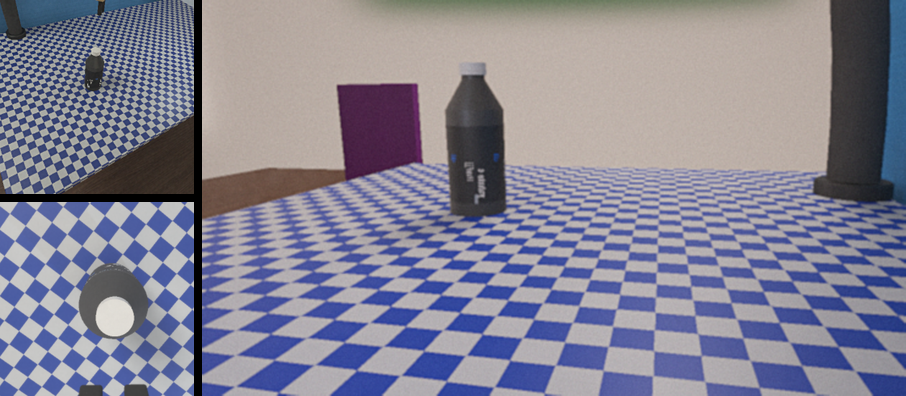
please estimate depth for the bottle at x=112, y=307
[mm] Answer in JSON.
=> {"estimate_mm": 248}
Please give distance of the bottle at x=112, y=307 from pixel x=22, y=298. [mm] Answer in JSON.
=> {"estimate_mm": 203}
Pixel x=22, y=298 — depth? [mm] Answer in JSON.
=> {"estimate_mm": 419}
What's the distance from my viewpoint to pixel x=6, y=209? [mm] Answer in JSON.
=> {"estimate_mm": 401}
